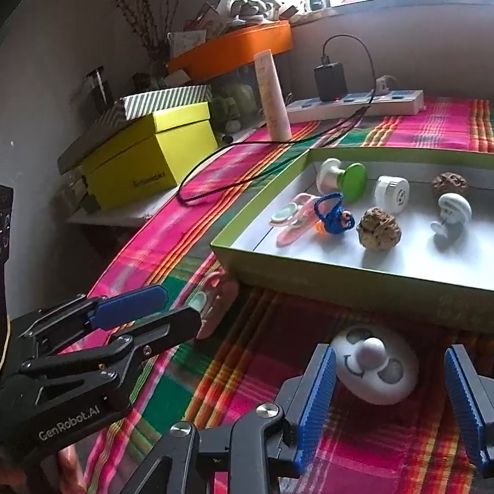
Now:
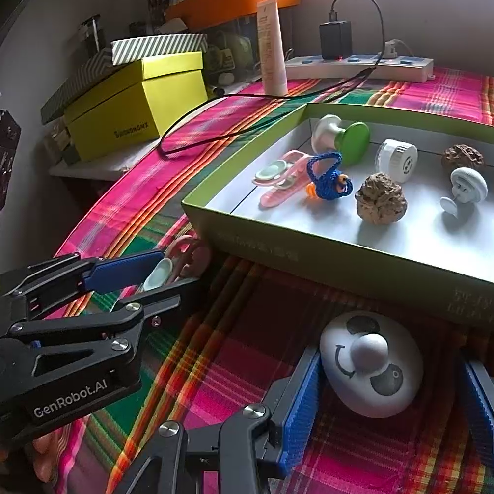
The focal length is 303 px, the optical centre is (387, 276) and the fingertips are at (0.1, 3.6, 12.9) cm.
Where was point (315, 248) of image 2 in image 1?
[325, 274]
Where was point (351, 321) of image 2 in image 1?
[351, 333]
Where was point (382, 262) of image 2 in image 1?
[382, 281]
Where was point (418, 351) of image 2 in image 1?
[414, 354]
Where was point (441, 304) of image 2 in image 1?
[432, 311]
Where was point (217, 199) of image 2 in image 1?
[240, 239]
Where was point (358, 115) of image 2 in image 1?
[355, 155]
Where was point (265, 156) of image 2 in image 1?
[278, 200]
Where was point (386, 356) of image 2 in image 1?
[385, 355]
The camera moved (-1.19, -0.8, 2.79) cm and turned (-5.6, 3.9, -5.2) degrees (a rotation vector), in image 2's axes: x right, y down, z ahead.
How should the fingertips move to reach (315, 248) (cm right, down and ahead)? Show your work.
Same point in image 1: (325, 274)
Lens distortion: too large to triangulate
Depth ≈ 12.5 cm
Right of the camera = (x − centre x) × depth ÷ focal length = (315 − 387) × 12.5 ÷ 303 = -3.0 cm
Down from the camera = (y − centre y) × depth ÷ focal length = (248 − 276) × 12.5 ÷ 303 = -1.2 cm
From the fingertips = (right, down, depth) − fingertips = (-3.0, -1.2, 12.5) − (0.1, 3.6, 12.9) = (-3.1, -4.8, -0.4) cm
Would closing now pinch that exact spot? no
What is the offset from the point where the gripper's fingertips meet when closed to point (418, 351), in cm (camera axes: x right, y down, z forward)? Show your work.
Same point in image 1: (414, 354)
Lens distortion: small
Without the rotation = (414, 354) rotated by (5.6, -3.9, 5.2) degrees = (387, 324)
Parallax in x = 387 − 418 = -31 px
Pixels from centre = 387 − 387 = 0 px
Depth = (focal length × move right − pixels from centre × move ahead) ÷ parallax = (303 × (-1.19) − 0 × 2.79) ÷ (-31) = (-360.57 − 0) ÷ (-31) = -360.57 ÷ (-31) = 11.6 cm
Right of the camera = (x − centre x) × depth ÷ focal length = (418 − 387) × 11.6 ÷ 303 = 1.2 cm
Down from the camera = (y − centre y) × depth ÷ focal length = (351 − 276) × 11.6 ÷ 303 = 2.9 cm
From the fingertips = (right, down, depth) − fingertips = (1.2, 2.9, 11.6) − (0.1, 3.6, 12.9) = (1.1, -0.7, -1.3) cm
Would closing now pinch that exact spot? maybe
